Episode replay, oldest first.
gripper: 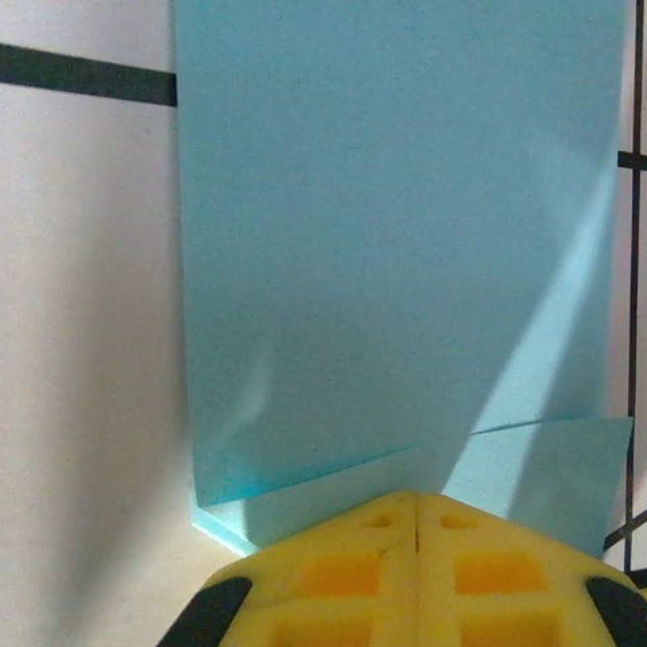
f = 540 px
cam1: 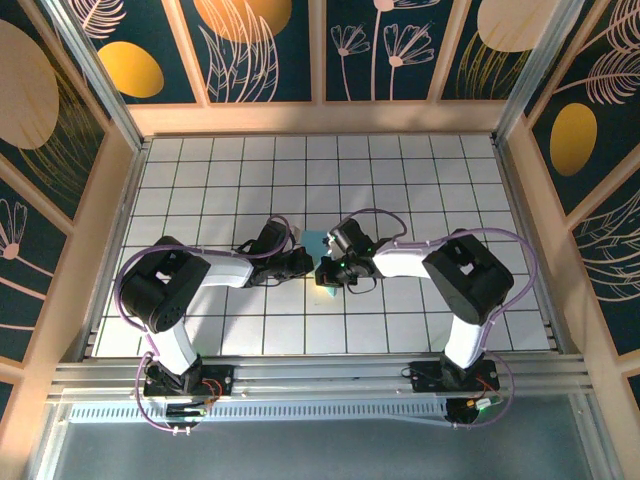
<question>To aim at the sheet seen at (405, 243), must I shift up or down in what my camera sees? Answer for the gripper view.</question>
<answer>Up</answer>
